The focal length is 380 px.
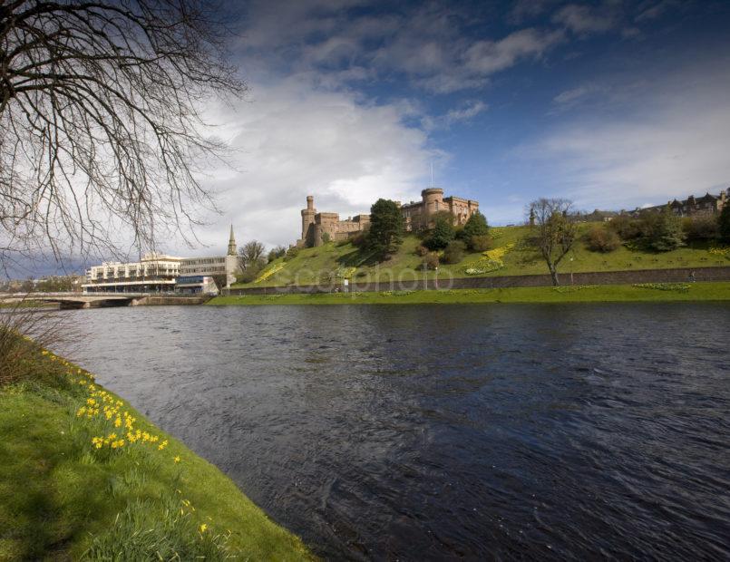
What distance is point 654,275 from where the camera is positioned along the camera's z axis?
4784 cm

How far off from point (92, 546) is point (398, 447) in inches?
262

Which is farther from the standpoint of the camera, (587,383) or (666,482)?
(587,383)

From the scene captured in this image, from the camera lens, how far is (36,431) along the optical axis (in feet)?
17.0

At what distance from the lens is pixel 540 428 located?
9555 millimetres

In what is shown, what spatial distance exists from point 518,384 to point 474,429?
14.3ft

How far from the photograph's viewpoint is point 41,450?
4.82 m

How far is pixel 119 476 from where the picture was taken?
468cm

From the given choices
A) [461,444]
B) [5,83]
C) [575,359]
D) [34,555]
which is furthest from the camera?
[575,359]

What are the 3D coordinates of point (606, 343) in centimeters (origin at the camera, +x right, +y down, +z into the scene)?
(1230, 321, 1920)

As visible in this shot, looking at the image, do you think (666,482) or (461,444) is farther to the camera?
(461,444)

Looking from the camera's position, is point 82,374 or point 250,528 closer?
point 250,528

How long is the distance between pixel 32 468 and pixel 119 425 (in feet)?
5.19

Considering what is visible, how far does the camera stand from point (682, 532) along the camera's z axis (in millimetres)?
5711

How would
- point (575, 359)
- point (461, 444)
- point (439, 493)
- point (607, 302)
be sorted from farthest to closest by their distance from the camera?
point (607, 302), point (575, 359), point (461, 444), point (439, 493)

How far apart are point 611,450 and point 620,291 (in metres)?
44.0

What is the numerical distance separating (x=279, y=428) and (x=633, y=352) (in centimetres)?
1604

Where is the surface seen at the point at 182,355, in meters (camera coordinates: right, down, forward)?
(-10.82, 4.44, 22.36)

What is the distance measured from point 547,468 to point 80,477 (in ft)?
25.9

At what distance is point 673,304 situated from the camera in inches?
1452

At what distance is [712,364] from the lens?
46.9 feet

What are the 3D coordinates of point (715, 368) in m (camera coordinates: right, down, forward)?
(12.88, 3.21, 13.82)

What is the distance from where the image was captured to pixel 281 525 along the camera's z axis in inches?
240
